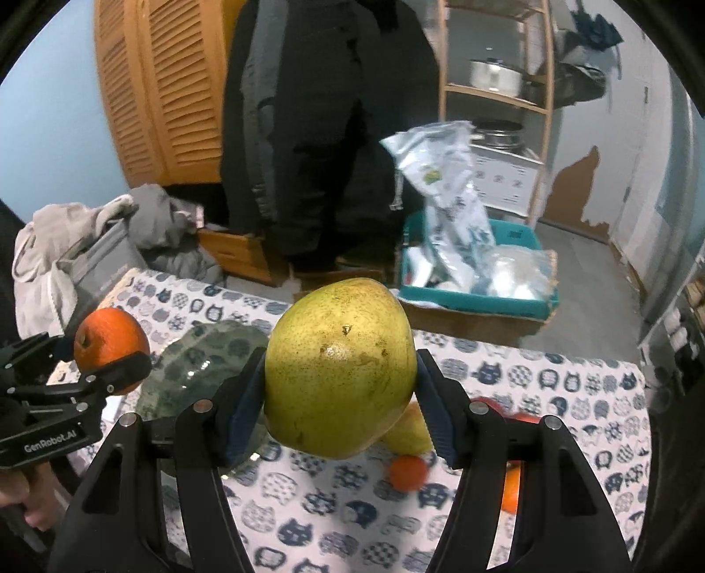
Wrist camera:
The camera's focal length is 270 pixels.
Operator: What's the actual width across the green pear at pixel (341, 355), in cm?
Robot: About 5.6 cm
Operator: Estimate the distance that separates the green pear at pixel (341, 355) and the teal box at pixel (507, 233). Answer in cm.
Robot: About 71.2 cm
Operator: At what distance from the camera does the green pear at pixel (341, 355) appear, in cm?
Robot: About 8.4 cm
